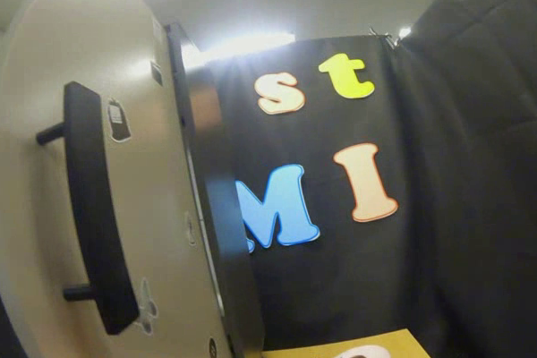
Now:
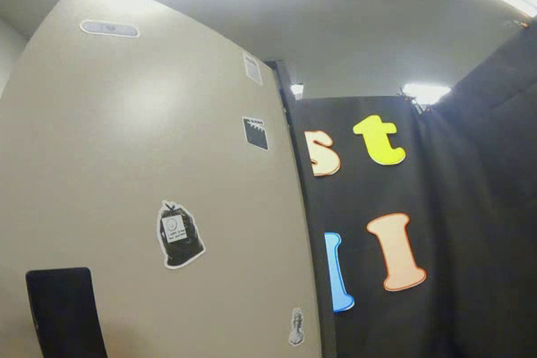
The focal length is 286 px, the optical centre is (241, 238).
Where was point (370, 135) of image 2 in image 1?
[337, 72]
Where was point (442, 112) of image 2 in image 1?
[410, 45]
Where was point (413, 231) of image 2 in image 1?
[383, 160]
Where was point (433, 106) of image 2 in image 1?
[402, 41]
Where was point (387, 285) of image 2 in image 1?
[356, 215]
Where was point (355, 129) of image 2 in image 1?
[321, 67]
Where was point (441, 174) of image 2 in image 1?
[414, 103]
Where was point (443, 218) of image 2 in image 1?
[416, 148]
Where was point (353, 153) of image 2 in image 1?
[319, 90]
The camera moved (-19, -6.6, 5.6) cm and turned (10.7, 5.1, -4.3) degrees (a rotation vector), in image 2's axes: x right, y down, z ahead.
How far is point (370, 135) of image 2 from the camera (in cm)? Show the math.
Same point in image 1: (337, 72)
Lens distortion: too large to triangulate
Depth: about 103.3 cm
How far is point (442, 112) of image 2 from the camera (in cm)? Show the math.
Same point in image 1: (410, 45)
Lens distortion: too large to triangulate
Depth: about 86.4 cm
